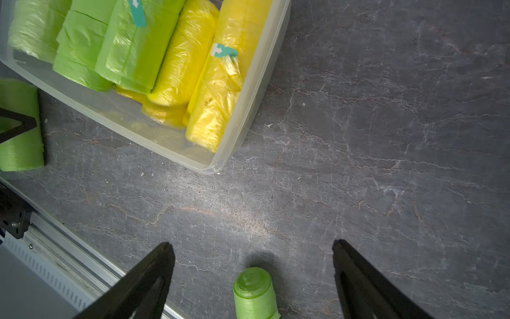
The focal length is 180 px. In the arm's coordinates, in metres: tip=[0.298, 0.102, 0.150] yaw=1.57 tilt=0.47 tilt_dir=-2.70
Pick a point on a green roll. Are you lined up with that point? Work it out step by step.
Green roll: pixel (254, 291)
Where the gripper would land: (275, 191)
Offset right in the picture ≈ -0.021 m
Offset up in the picture ≈ -0.102 m
Picture right, in the arm's axes = (cos(yaw), sin(yaw)) = (cos(1.57), sin(1.57)) = (0.001, 1.000)
Picture up, in the arm's axes = (-sin(yaw), cos(yaw)) = (-1.000, 0.001)
Move = offset right × picture right + offset up × picture up = -0.021 × (0.001, 1.000) + (-0.102) × (-1.000, 0.001) = (0.102, -0.021) m
New position = tip + move = (0.298, 0.102) + (0.102, -0.021) = (0.400, 0.081) m
Distance to move = √(0.102² + (-0.021)²) = 0.104 m
Lined up (within 0.02 m)? 0.104 ≥ 0.02, so no
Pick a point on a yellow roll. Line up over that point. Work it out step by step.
Yellow roll: pixel (243, 15)
Where the gripper would land: (275, 191)
Offset right in the picture ≈ -0.019 m
Offset up in the picture ≈ 0.152 m
Picture right, in the arm's axes = (cos(yaw), sin(yaw)) = (cos(1.57), sin(1.57)) = (0.001, 1.000)
Picture up, in the arm's axes = (-sin(yaw), cos(yaw)) = (-1.000, 0.001)
Move = offset right × picture right + offset up × picture up = -0.019 × (0.001, 1.000) + 0.152 × (-1.000, 0.001) = (-0.152, -0.019) m
New position = tip + move = (0.298, 0.102) + (-0.152, -0.019) = (0.146, 0.083) m
Distance to move = √((-0.152)² + (-0.019)²) = 0.153 m
Lined up before moving (within 0.02 m)? 0.153 ≥ 0.02, so no
